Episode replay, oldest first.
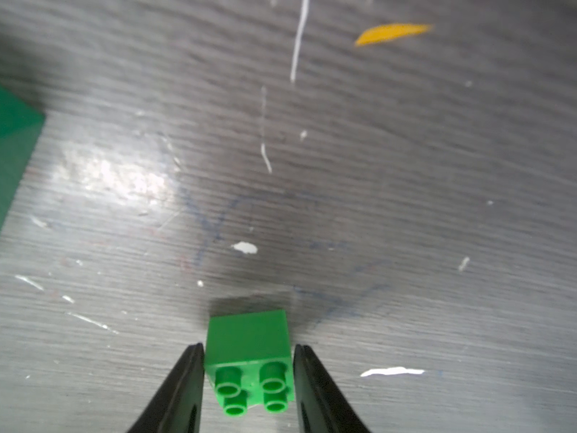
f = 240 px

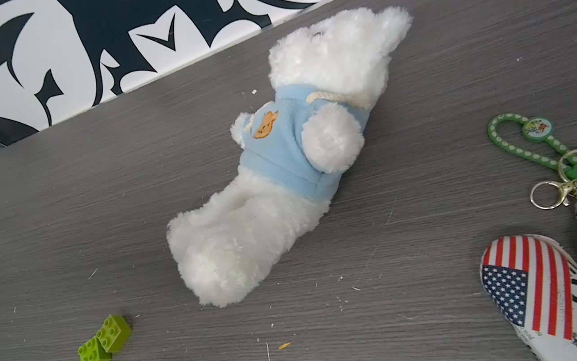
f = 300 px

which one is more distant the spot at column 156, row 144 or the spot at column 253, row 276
spot at column 156, row 144
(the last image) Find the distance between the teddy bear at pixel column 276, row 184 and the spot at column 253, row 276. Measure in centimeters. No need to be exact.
9
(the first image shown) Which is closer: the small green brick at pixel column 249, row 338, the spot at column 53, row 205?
spot at column 53, row 205
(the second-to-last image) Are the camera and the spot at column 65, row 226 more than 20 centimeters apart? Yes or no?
No
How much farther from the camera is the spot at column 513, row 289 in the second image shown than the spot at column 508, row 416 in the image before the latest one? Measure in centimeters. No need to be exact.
5
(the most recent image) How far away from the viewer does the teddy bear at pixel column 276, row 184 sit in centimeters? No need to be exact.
28
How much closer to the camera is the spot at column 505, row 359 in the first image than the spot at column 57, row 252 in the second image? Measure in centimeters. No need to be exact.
36
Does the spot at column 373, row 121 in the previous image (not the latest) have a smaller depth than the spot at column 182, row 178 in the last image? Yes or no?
Yes
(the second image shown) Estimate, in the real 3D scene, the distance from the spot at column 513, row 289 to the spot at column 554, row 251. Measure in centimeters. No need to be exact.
4
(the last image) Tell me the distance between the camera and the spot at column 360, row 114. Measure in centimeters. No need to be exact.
29
